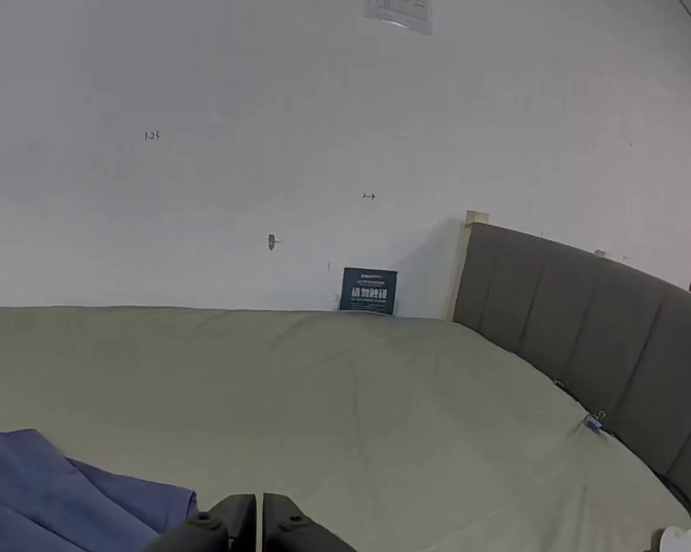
**Question:** Let me know how far beyond the spot at pixel [322, 88] the spot at pixel [388, 315] sits along the viewing direction. Tell me briefly.
**Answer:** That's about 17.7 centimeters.

**Question:** distance camera the spot at pixel [63, 131]
Tell me briefly.
**Answer:** The spot at pixel [63, 131] sits about 72.2 centimeters away.

**Question:** Between the spot at pixel [425, 113] and the spot at pixel [103, 344], which is nearer the lens? Tell me briefly.
**Answer:** the spot at pixel [103, 344]

**Question:** Please give distance of the spot at pixel [63, 131] from the spot at pixel [451, 220]. Tell me briefly.
**Answer:** Straight line: 117.2 centimeters.

**Question:** Depth estimate for the spot at pixel [186, 291], please. Tell me briefly.
**Answer:** 93.4 centimeters.

**Question:** Range to the spot at pixel [451, 220]? Tell me briefly.
**Answer:** The spot at pixel [451, 220] sits about 115.9 centimeters away.

**Question:** How far is the spot at pixel [425, 113] from the spot at pixel [186, 291]? Tell me briefly.
**Answer:** About 88.9 centimeters apart.

